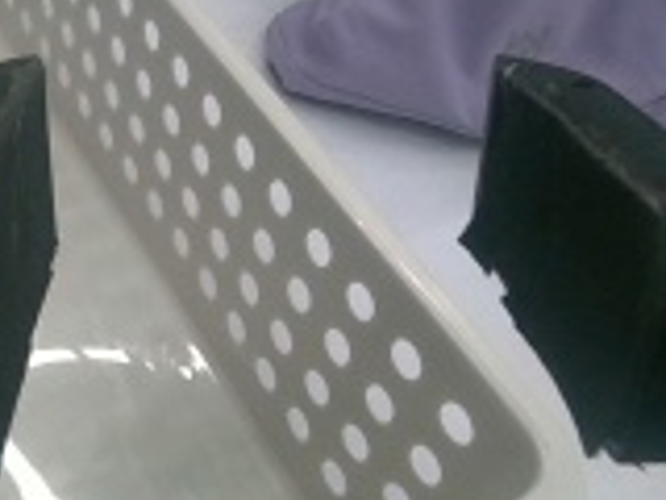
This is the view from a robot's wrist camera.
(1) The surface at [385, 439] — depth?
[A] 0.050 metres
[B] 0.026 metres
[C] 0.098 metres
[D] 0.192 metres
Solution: [D]
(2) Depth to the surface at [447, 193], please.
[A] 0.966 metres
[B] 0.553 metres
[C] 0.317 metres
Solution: [C]
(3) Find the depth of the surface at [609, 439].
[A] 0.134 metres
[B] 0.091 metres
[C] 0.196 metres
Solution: [B]
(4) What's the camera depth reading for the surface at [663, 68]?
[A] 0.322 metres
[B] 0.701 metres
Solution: [A]
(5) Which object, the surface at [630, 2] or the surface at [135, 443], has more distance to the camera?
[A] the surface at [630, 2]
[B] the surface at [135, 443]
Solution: [A]
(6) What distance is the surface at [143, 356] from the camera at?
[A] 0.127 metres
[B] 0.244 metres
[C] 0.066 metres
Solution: [B]
